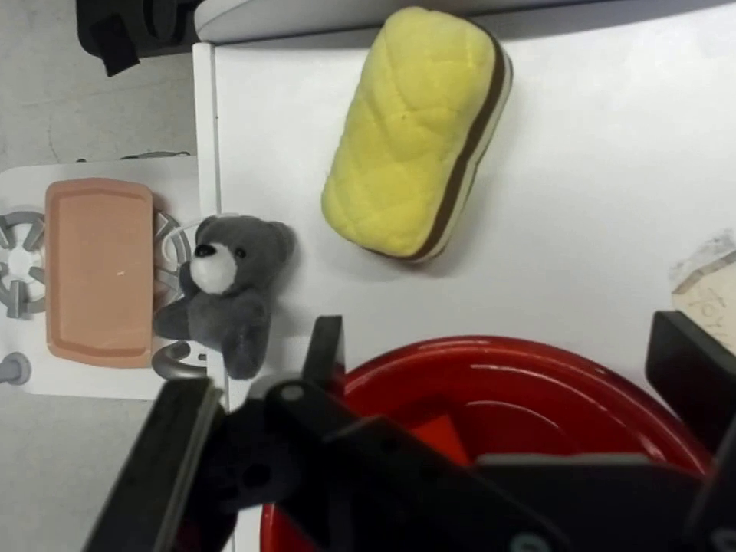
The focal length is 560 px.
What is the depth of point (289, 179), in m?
0.246
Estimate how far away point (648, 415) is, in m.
0.170
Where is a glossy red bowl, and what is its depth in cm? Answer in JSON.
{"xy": [520, 369], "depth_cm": 18.9}
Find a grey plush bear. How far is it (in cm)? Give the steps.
Location: (233, 288)
Edges: (207, 346), (243, 216)
Apparent size = √((243 − 207)² + (346 − 216)²) = 135 px
Actual size ≈ 5.5 cm
Distance = focal length × actual size ÷ apparent size = 560 × 5.5 ÷ 135 = 22.8 cm
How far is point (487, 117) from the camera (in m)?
0.191
